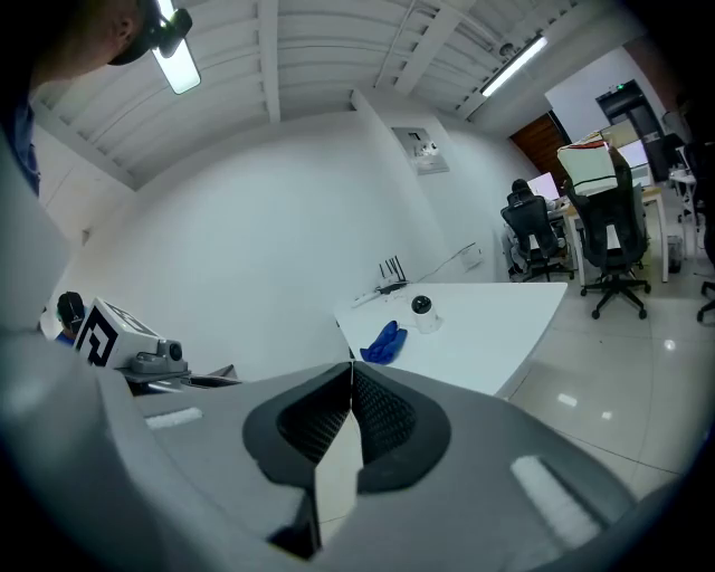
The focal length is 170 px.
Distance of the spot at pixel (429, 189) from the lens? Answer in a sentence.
It's 1.33 meters away.
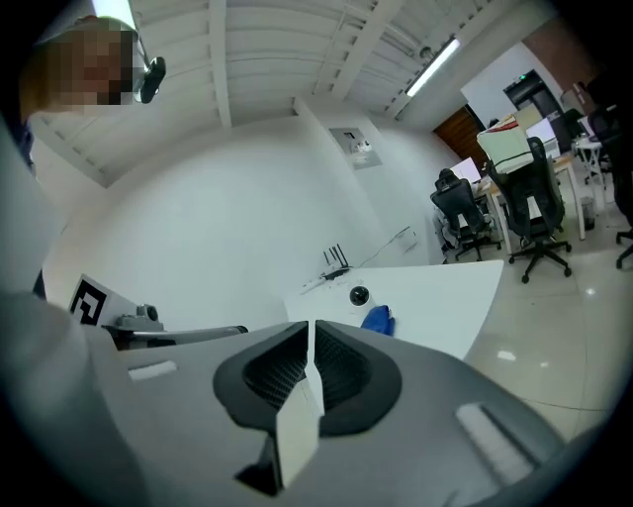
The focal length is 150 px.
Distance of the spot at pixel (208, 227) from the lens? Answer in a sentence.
It's 1.09 meters away.
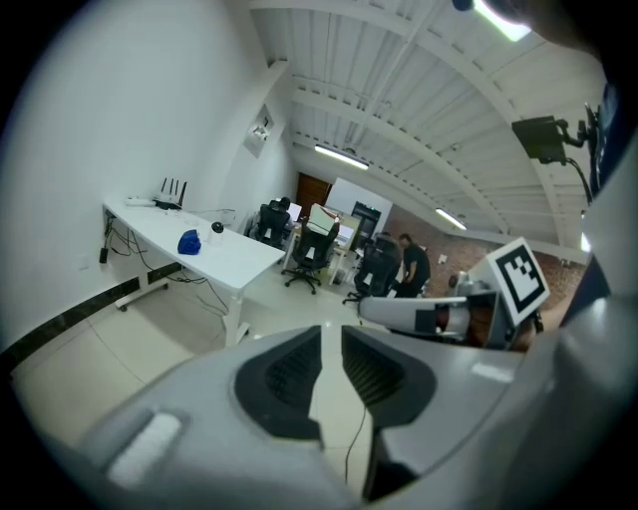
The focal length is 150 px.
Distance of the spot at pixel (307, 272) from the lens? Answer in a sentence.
It's 2.45 meters away.
